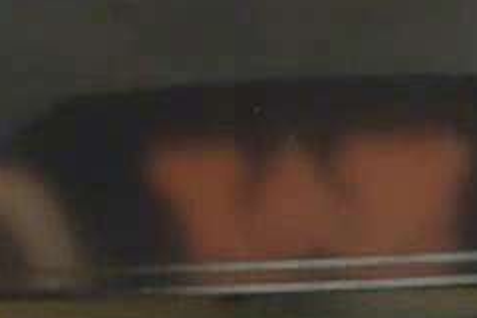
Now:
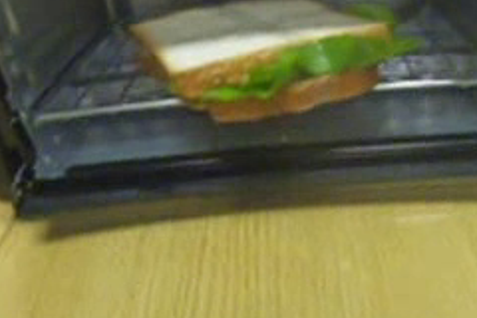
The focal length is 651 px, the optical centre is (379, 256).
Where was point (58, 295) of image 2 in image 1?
out of view
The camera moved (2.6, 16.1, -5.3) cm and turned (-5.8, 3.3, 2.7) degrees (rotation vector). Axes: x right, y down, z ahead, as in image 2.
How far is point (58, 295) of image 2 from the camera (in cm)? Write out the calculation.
In image 1: out of view, so can't triangulate
Depth ≈ 28.8 cm
